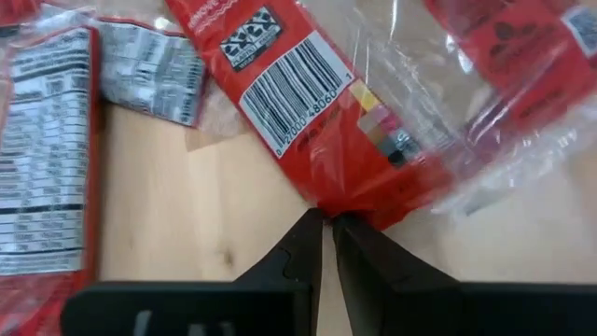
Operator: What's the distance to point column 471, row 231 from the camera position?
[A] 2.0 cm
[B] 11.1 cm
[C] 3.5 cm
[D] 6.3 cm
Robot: B
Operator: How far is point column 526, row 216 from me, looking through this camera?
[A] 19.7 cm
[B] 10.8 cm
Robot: B
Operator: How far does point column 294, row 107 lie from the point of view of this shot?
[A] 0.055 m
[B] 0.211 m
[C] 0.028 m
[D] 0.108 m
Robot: D
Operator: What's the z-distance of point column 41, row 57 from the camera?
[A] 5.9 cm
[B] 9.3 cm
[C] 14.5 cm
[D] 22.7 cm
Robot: C
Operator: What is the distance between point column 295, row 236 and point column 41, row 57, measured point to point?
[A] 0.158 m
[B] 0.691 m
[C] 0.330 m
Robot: A
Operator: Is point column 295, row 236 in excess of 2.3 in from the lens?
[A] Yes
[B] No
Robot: A
